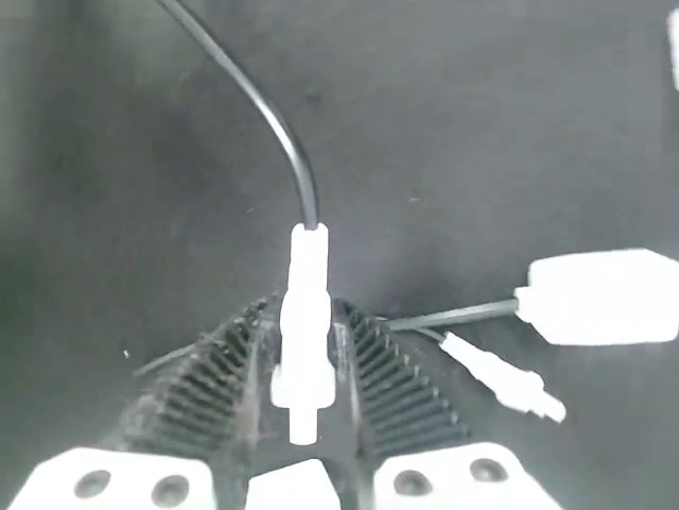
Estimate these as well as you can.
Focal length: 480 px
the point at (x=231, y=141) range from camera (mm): 174
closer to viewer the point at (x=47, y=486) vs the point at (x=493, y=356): point at (x=47, y=486)
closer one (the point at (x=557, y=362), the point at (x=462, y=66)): point at (x=462, y=66)
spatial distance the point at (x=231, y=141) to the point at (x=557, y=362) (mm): 163
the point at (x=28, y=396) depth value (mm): 196
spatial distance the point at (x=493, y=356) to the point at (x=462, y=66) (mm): 111
